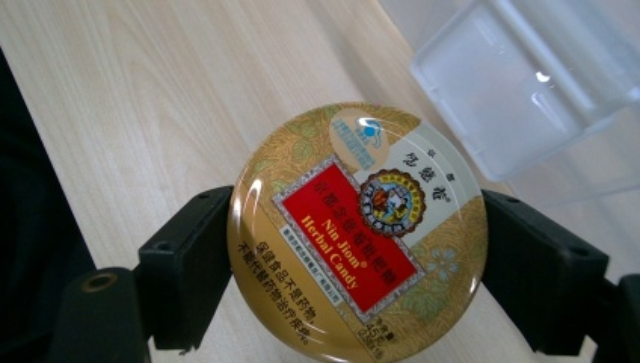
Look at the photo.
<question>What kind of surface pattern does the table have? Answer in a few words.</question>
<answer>Light wood grain</answer>
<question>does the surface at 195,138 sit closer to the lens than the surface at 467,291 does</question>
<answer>no</answer>
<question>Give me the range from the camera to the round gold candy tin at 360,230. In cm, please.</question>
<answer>approximately 7.4 cm</answer>
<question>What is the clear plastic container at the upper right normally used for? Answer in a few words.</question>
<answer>Storing or holding things</answer>
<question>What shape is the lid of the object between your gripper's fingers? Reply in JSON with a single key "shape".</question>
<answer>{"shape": "round"}</answer>
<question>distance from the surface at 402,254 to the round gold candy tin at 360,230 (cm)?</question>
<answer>approximately 1.1 cm</answer>
